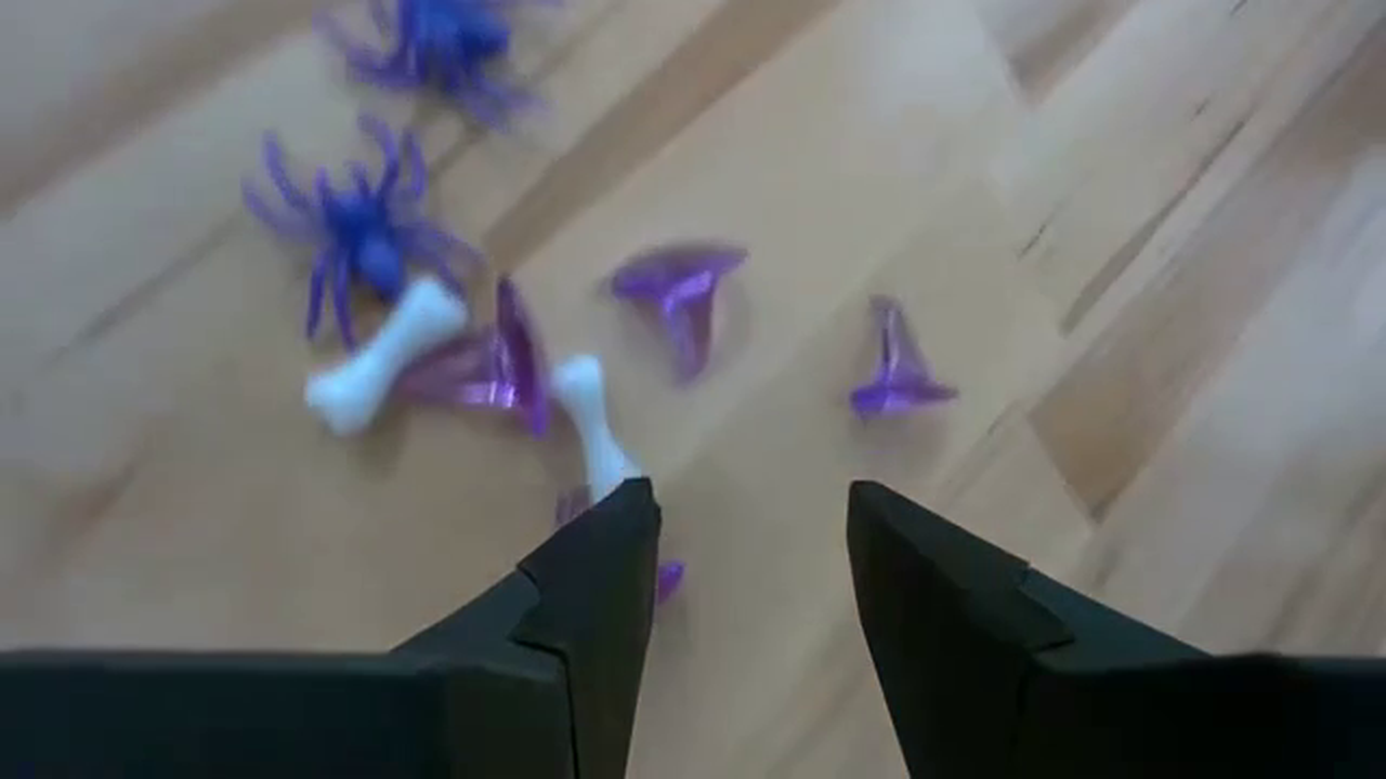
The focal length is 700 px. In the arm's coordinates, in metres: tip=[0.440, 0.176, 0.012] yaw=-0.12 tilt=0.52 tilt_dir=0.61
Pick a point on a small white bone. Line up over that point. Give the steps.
Small white bone: pixel (343, 392)
Where the gripper would land: (712, 499)
Offset right in the image ≈ -0.060 m
Offset up in the image ≈ 0.020 m
Image right, in the arm's axes = (cos(yaw), sin(yaw)) = (cos(-0.12), sin(-0.12)) = (0.993, -0.120)
Image up, in the arm's axes = (-sin(yaw), cos(yaw)) = (0.120, 0.993)
Move = offset right × image right + offset up × image up = -0.060 × (0.993, -0.120) + 0.020 × (0.120, 0.993) = (-0.057, 0.027) m
Target = tip + move = (0.440, 0.176) + (-0.057, 0.027) = (0.383, 0.203) m
Length of the move = √((-0.057)² + 0.027²) = 0.063 m
Lined up already (within 0.02 m)? 0.063 ≥ 0.02, so no
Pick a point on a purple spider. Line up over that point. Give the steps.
Purple spider: pixel (362, 219)
Where the gripper would land: (712, 499)
Offset right in the image ≈ -0.057 m
Offset up in the image ≈ 0.045 m
Image right, in the arm's axes = (cos(yaw), sin(yaw)) = (cos(-0.12), sin(-0.12)) = (0.993, -0.120)
Image up, in the arm's axes = (-sin(yaw), cos(yaw)) = (0.120, 0.993)
Move = offset right × image right + offset up × image up = -0.057 × (0.993, -0.120) + 0.045 × (0.120, 0.993) = (-0.051, 0.052) m
Target = tip + move = (0.440, 0.176) + (-0.051, 0.052) = (0.389, 0.228) m
Length of the move = √((-0.051)² + 0.052²) = 0.073 m
Lined up already (within 0.02 m)? 0.073 ≥ 0.02, so no
